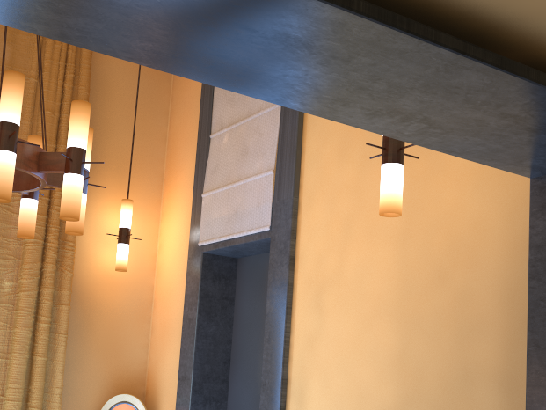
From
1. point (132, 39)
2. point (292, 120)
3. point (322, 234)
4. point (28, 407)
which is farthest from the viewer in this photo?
point (28, 407)

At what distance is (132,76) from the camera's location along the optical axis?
618 centimetres

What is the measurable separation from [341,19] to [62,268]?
410 cm

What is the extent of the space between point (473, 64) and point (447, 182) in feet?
5.43

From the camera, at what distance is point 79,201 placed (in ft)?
11.2

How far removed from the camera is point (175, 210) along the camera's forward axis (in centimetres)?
592

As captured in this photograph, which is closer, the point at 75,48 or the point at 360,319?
the point at 360,319

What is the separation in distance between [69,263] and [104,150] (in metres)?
0.98

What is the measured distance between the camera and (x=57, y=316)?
537 centimetres

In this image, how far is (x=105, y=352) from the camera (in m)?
5.69

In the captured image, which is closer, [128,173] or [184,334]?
[184,334]

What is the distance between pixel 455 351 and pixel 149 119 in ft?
11.8

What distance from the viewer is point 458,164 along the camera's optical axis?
3.54m

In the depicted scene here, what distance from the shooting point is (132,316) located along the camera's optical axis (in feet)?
19.2

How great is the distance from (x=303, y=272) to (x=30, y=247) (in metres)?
2.05

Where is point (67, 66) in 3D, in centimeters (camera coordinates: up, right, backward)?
(100, -149, -569)

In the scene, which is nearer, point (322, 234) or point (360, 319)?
point (360, 319)

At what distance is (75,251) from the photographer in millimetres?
5501

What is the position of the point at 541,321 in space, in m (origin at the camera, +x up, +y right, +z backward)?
(-0.41, 0.94, -2.75)

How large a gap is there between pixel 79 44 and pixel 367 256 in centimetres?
229

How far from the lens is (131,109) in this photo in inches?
241

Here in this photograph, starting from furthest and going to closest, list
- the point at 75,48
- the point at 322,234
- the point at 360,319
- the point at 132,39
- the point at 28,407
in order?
the point at 75,48 → the point at 28,407 → the point at 322,234 → the point at 360,319 → the point at 132,39

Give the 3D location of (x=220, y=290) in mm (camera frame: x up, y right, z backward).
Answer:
(-597, -368, -5393)
